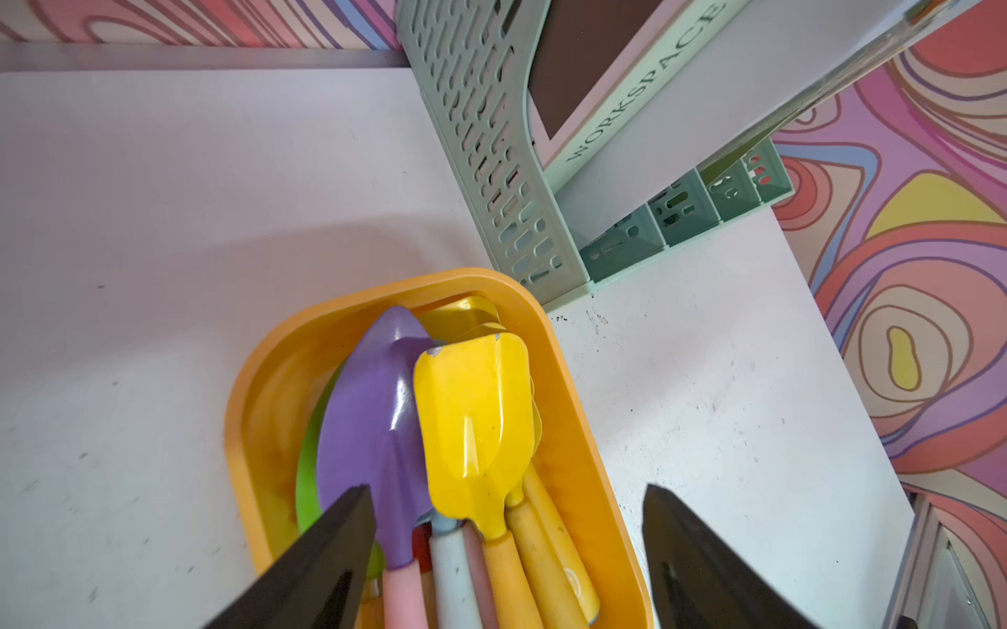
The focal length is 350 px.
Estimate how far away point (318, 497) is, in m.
0.168
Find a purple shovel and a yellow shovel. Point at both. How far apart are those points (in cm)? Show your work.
Purple shovel: at (375, 414), depth ≈ 17.1 cm
Yellow shovel: at (473, 414), depth ≈ 18.6 cm
Difference across the image ≈ 4.7 cm
Depth difference = 18.6 - 17.1 = 1.5 cm
Total distance = √(difference across the image² + depth difference²) = √(4.7² + 1.5²) = 4.9 cm
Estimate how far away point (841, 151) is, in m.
0.502
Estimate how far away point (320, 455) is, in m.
0.166
